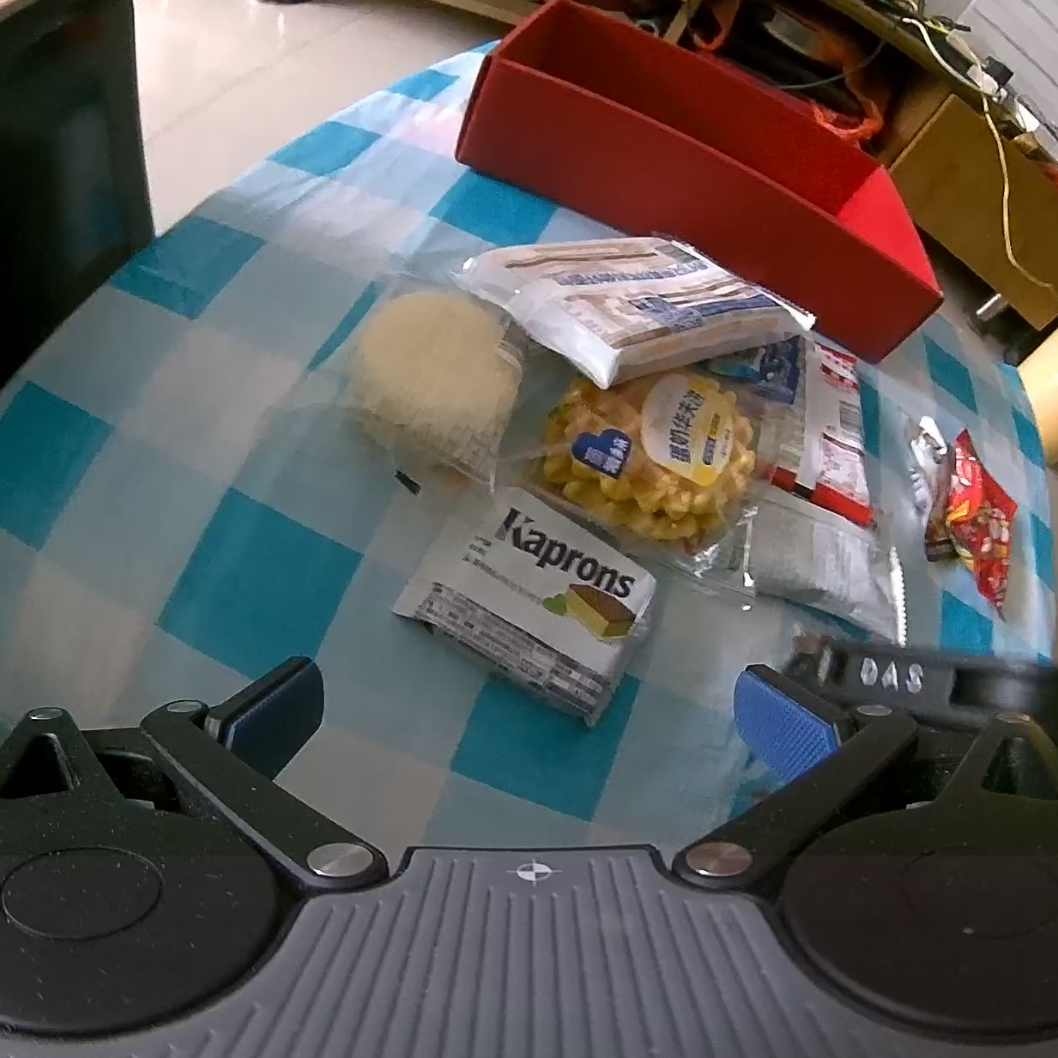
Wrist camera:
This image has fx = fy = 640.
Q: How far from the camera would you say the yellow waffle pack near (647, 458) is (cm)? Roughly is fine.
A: It's 21 cm away.
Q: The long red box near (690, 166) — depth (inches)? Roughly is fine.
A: It's about 11 in away.
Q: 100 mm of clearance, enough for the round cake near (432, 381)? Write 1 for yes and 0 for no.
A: 1
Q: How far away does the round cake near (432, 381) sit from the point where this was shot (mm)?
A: Its depth is about 198 mm.
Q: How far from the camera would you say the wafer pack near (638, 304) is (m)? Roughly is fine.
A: The depth is 0.23 m.
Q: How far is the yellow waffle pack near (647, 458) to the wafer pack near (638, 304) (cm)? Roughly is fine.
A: My estimate is 6 cm.
